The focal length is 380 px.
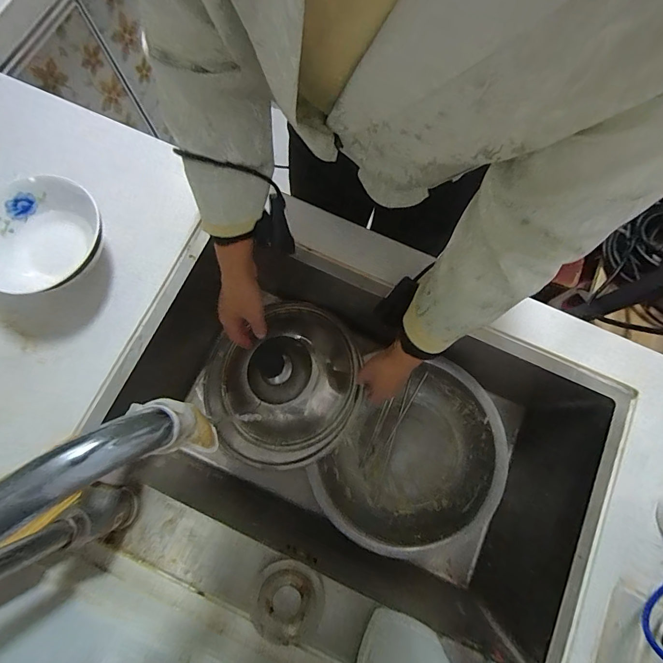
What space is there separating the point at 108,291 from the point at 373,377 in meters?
0.38

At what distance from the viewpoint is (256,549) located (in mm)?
462

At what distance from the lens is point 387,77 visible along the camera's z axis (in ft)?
0.83

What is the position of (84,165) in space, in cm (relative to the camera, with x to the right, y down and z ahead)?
(-37.5, -25.1, 57.7)

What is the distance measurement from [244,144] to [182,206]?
0.22m

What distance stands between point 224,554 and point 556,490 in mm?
462

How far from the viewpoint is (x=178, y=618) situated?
0.42m

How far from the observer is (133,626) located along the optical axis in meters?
0.40

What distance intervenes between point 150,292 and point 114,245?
0.09m

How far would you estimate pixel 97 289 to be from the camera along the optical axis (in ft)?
1.71

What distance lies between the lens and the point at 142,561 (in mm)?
453

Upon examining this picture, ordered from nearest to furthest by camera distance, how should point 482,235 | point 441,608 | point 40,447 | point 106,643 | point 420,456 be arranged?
point 482,235 < point 106,643 < point 40,447 < point 441,608 < point 420,456

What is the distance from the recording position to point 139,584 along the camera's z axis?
1.439 feet

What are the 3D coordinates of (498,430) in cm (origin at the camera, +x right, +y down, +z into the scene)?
(24.8, 14.7, 56.3)

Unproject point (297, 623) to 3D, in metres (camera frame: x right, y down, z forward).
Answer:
(-0.038, 0.330, 0.430)

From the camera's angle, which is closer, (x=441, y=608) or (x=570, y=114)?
(x=570, y=114)

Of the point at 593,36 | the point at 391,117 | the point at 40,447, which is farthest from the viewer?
the point at 40,447

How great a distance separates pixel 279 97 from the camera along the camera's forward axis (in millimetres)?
302

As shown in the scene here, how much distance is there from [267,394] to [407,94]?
477mm

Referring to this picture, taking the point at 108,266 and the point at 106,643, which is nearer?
the point at 106,643

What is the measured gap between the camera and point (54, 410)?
493 mm

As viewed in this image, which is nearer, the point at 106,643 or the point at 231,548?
the point at 106,643

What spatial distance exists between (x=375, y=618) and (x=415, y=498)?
0.754 ft
